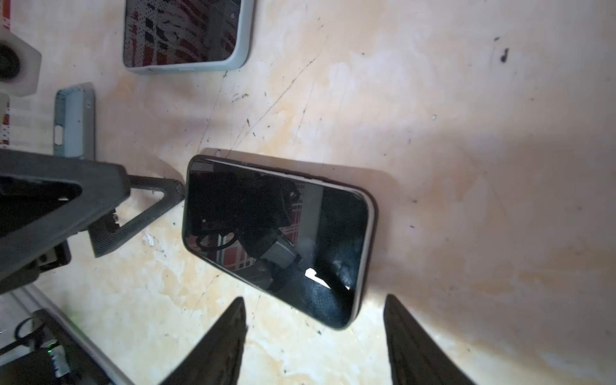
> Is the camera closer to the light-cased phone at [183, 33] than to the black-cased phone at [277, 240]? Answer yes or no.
no
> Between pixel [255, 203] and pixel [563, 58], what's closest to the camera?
pixel [563, 58]
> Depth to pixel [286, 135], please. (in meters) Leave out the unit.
0.143
